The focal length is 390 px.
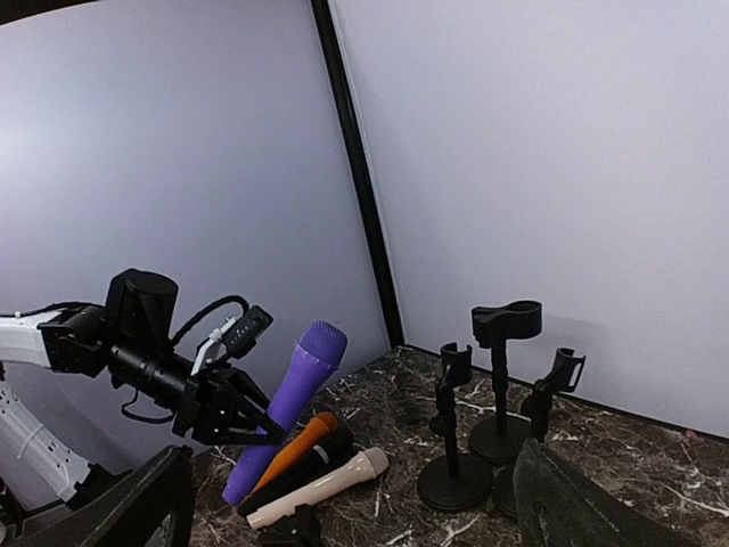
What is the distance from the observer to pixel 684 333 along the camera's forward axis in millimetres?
427

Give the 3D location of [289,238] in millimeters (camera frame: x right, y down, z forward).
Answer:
(-139, -77, 839)

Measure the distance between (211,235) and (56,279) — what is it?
0.320 m

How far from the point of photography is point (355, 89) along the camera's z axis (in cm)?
83.9

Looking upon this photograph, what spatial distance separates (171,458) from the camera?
0.276ft

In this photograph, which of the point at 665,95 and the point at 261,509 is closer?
the point at 665,95

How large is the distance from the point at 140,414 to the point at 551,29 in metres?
0.986

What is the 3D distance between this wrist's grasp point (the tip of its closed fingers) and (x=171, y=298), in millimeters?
325

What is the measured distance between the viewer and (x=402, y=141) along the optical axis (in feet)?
2.577

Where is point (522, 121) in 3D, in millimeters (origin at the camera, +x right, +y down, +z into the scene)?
(269, -244, 552)

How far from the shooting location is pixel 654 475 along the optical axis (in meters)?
0.381

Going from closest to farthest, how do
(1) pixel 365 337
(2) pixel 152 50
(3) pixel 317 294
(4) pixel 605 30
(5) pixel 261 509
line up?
1. (4) pixel 605 30
2. (5) pixel 261 509
3. (2) pixel 152 50
4. (3) pixel 317 294
5. (1) pixel 365 337

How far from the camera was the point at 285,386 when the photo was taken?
0.363 metres

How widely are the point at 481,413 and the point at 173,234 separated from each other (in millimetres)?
662

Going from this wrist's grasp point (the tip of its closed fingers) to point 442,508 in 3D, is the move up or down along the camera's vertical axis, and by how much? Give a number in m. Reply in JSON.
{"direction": "down", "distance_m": 0.267}

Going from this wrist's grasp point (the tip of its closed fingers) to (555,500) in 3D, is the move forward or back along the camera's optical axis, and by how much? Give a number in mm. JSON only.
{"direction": "back", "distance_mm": 21}

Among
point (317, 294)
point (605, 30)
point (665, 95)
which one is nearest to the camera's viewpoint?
point (665, 95)

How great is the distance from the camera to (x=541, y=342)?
2.163 ft

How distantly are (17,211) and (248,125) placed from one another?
1.617 feet

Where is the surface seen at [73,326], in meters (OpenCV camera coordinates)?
(-0.291, 0.054, 0.330)

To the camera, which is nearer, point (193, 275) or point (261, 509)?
point (261, 509)

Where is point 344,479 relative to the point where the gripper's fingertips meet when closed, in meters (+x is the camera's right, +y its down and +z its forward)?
(-0.015, 0.254, 0.436)

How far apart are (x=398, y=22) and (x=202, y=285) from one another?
65.7 cm

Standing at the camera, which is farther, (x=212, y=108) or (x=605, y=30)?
(x=212, y=108)

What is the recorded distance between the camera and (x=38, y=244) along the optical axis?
0.539 m

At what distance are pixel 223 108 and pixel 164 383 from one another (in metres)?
0.585

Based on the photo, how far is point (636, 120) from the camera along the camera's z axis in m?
0.405
